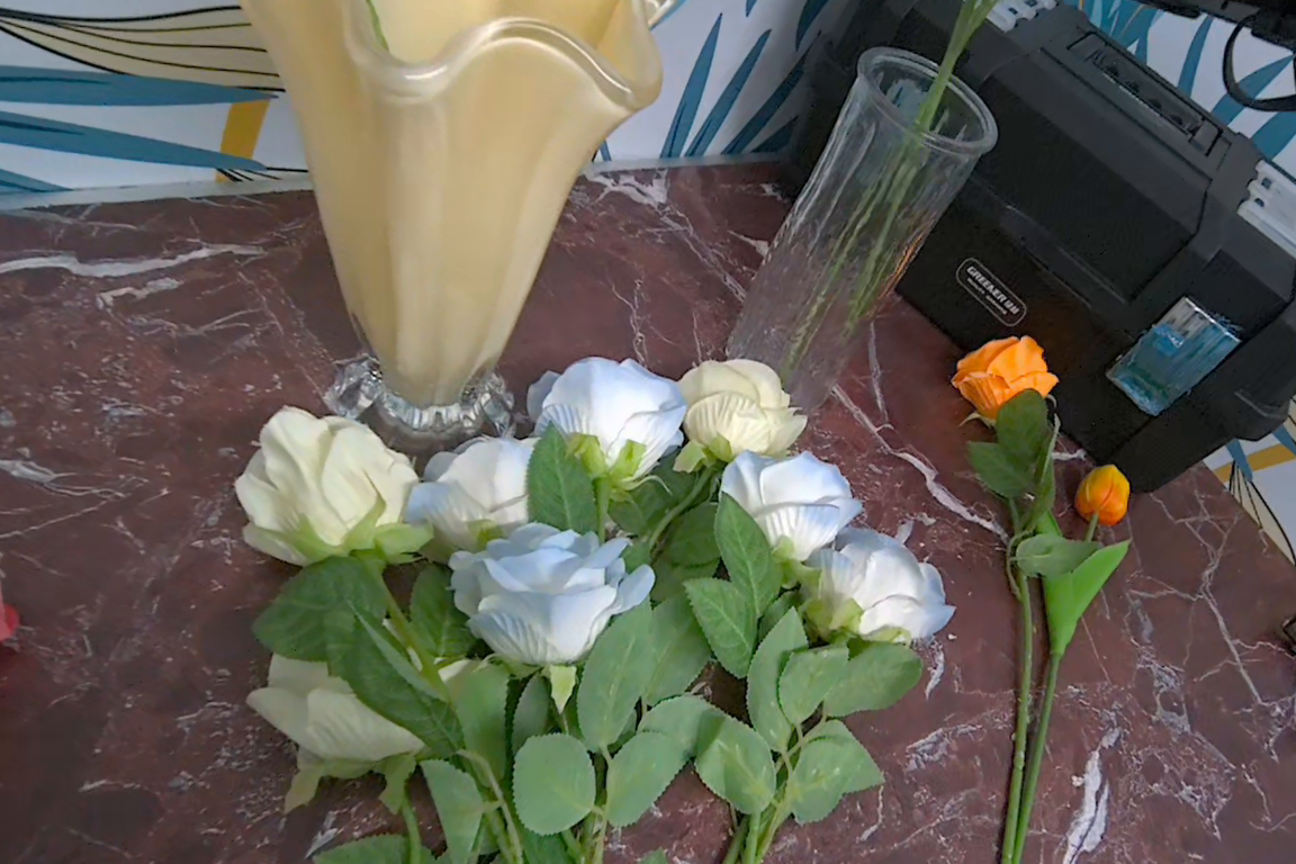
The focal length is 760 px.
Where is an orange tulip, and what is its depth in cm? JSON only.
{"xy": [1001, 370], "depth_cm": 56.5}
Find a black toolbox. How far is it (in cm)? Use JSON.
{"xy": [1122, 230], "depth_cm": 51.3}
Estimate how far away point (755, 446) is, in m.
0.425
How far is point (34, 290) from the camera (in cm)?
37.2
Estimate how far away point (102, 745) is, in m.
0.287
